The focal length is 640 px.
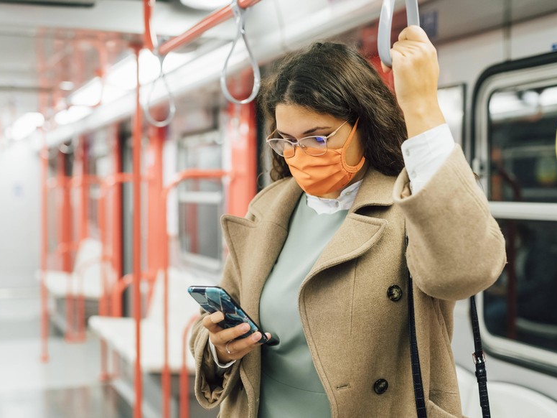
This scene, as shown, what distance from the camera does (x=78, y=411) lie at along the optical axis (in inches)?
215

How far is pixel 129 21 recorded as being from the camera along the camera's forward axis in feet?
11.0

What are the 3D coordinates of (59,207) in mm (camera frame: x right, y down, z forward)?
(-3861, -32, 11284)

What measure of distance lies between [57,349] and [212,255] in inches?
122

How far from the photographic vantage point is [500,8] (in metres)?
2.33

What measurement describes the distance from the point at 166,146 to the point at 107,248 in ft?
8.74

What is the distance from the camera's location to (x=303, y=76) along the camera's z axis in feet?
4.55

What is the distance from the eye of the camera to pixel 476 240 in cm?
101

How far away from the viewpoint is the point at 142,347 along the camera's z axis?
16.1ft

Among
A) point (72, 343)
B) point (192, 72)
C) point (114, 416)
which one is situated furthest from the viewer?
point (72, 343)

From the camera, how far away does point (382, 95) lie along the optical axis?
1406mm

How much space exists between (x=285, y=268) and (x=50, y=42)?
3.16m

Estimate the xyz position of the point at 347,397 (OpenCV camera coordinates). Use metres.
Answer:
(0.14, 0.38, 1.30)

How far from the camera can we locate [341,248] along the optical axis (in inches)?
51.9

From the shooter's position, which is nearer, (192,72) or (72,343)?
(192,72)

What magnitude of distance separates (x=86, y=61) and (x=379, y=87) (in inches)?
151

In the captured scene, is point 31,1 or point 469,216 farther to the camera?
point 31,1

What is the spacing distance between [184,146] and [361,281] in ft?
17.1

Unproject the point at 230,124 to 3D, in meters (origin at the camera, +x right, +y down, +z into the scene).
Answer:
(-0.38, -0.67, 5.05)

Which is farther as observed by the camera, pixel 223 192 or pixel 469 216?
pixel 223 192

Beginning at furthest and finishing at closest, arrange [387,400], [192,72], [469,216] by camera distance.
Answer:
[192,72]
[387,400]
[469,216]

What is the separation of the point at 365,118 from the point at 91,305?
26.5 ft

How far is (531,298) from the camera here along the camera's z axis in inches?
104
